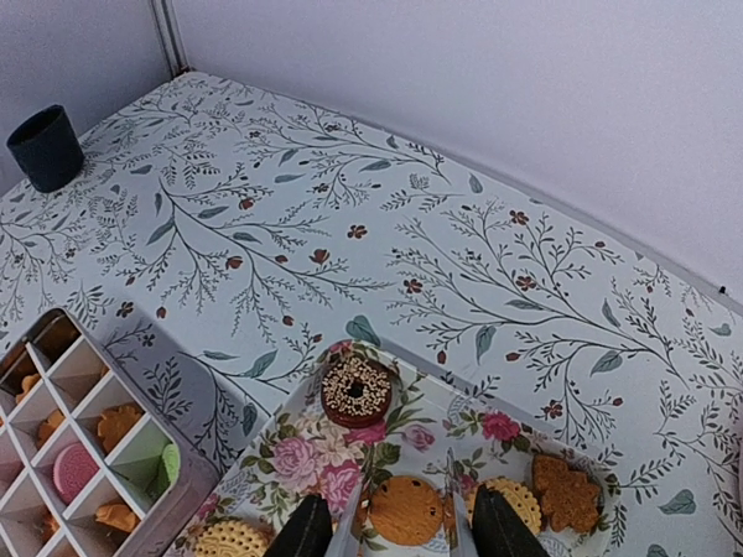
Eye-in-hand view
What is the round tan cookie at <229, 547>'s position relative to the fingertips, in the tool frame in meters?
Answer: That's 0.096 m to the left, 0.125 m down and 0.055 m forward.
